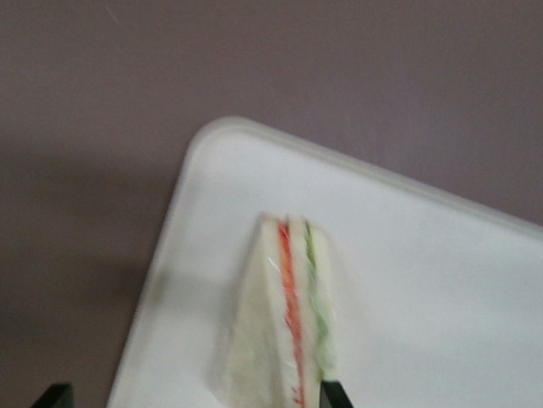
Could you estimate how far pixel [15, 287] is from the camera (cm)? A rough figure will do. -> The camera is separated from pixel [15, 287] by 30 centimeters.
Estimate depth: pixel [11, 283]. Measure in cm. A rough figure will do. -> Relative to the camera, pixel [11, 283] sits at a depth of 30 centimeters.
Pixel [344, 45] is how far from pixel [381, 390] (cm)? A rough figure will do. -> Straight-line distance, pixel [381, 390] to pixel [344, 45]: 27 centimeters.
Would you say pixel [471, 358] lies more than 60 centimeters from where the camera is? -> No
